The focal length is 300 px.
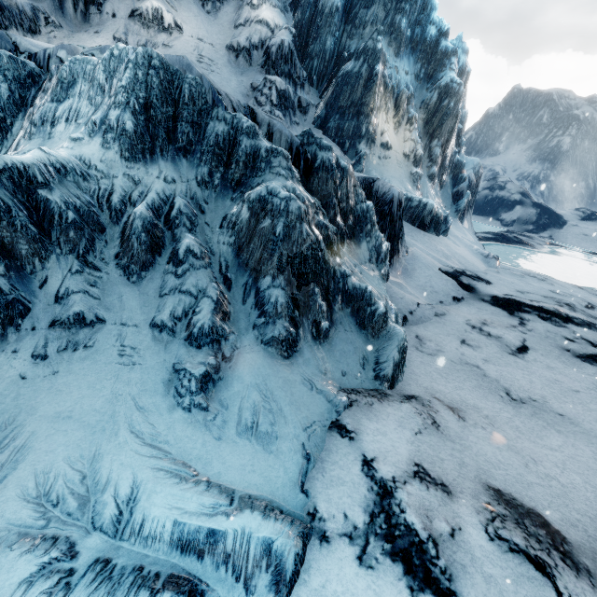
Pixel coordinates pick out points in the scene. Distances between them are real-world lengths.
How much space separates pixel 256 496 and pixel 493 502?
312 cm

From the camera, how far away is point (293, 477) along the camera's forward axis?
3816 mm

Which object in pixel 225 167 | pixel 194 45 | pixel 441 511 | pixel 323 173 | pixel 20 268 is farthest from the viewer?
pixel 194 45

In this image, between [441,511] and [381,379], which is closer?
[441,511]

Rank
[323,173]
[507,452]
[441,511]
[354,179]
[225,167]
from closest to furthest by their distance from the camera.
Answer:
[441,511] → [507,452] → [225,167] → [323,173] → [354,179]

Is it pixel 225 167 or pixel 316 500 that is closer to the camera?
pixel 316 500

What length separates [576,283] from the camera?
1909cm

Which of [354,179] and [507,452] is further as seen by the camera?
[354,179]

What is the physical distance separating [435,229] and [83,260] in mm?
15448

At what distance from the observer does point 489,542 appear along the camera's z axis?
341cm

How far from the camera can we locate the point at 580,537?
379cm

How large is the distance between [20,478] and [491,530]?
5.04 metres

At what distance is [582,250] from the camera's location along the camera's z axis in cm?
3472

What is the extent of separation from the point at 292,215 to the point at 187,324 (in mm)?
2560

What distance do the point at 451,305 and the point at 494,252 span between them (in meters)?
18.1

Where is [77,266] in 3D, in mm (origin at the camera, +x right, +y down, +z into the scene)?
(-3161, -461, 4277)

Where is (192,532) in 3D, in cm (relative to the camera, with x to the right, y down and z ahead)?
(-101, 223, 284)

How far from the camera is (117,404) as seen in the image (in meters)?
3.55

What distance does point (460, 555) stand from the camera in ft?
10.7

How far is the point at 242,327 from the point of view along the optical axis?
16.2 feet

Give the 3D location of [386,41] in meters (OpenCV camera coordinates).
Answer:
(5.04, -14.70, 17.08)

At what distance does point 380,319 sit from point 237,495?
417 centimetres

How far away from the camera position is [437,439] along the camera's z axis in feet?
15.6
